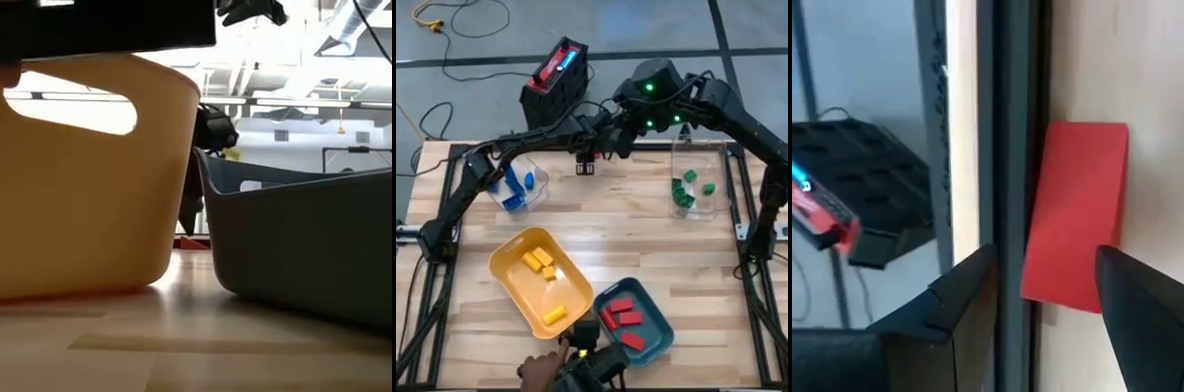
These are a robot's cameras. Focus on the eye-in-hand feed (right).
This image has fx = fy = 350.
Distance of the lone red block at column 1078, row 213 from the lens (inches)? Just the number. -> 4.6
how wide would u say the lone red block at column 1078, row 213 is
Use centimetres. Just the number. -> 2.9
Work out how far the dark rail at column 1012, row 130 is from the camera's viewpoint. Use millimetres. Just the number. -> 120
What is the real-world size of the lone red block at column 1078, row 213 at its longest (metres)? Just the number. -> 0.062
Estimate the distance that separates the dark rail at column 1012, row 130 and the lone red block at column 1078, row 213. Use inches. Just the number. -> 1.4
